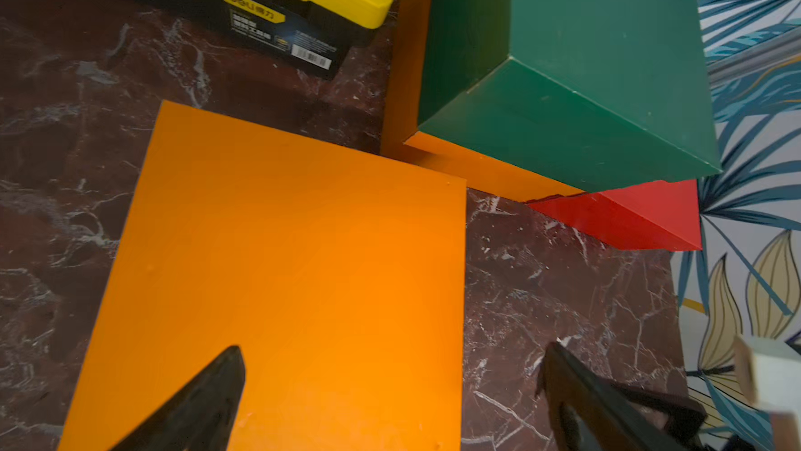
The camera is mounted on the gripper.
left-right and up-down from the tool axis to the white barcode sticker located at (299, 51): 10 centimetres to the left, 6 centimetres up
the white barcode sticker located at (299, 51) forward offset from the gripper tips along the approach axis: 29 centimetres
